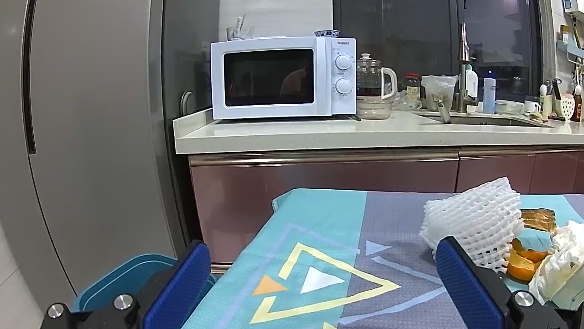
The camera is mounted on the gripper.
Check whether the white microwave at (265, 77) measures more than 11 cm from side to side.
[A] No
[B] Yes
Answer:
[B]
In this image, which is closer: the white microwave at (265, 77) or the tall grey fridge at (100, 29)?
[A] the white microwave
[B] the tall grey fridge
Answer:
[B]
